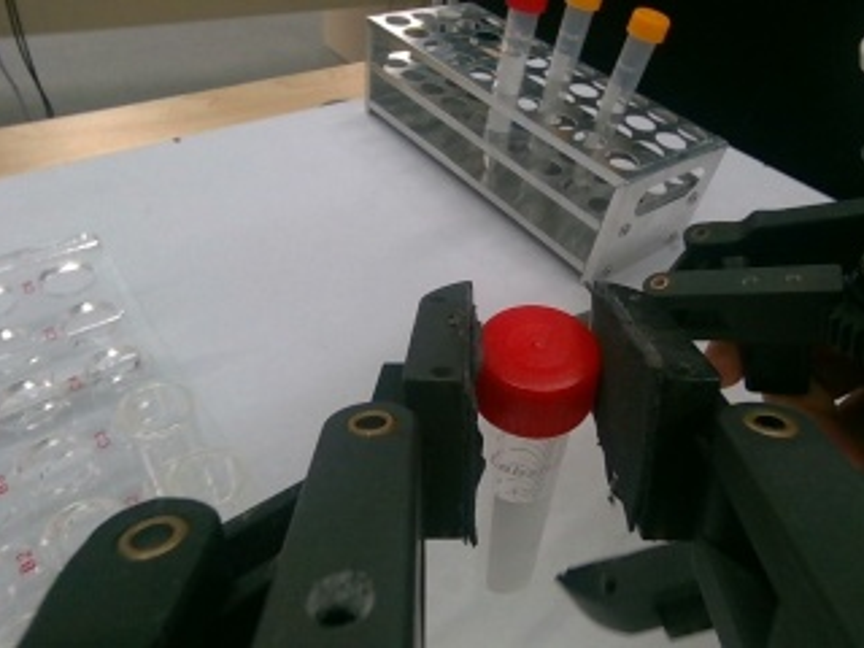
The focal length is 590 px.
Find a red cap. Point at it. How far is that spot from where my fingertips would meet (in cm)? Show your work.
Where the fingertips would meet: at (524, 334), depth ≈ 11.2 cm
Red cap: at (538, 379), depth ≈ 9.1 cm
Forward = object depth - fingertip depth = 9.1 - 11.2 = -2.1 cm
Right of the fingertips ≈ 0.0 cm
Down from the fingertips ≈ 0.7 cm
Distance = √(forward² + right² + down²) = √((-2.1)² + 0.0² + 0.7²) = 2.2 cm
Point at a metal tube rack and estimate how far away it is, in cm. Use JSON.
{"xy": [600, 195], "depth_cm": 32.5}
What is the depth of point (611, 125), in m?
0.342
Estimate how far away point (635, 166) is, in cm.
31.7
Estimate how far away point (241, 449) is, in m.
0.242
